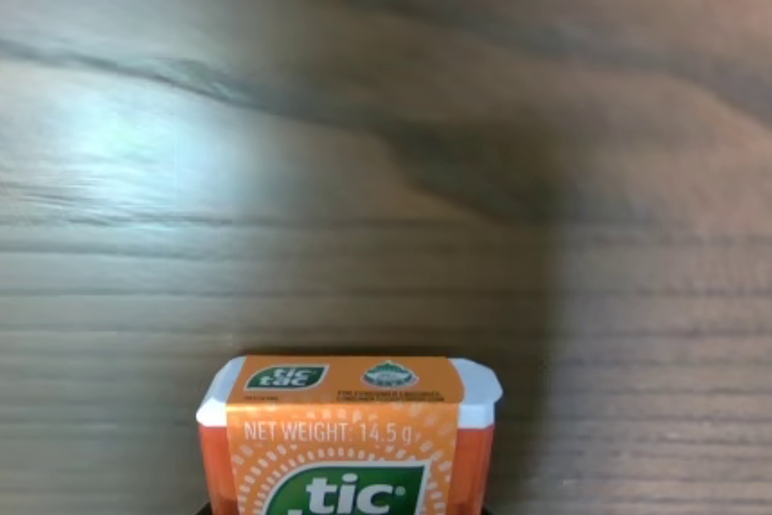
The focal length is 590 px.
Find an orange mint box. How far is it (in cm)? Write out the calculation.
Location: (344, 438)
Endpoints: (211, 502), (481, 502)
Size in pixels = 481 - 211 = 270 px
Physical size: about 3.6 cm
Distance = focal length * physical size / size in pixels = 590 * 3.6 / 270 = 7.9 cm
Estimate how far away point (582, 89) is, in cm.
8.3
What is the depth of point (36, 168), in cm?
8.2
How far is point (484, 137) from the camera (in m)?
0.09
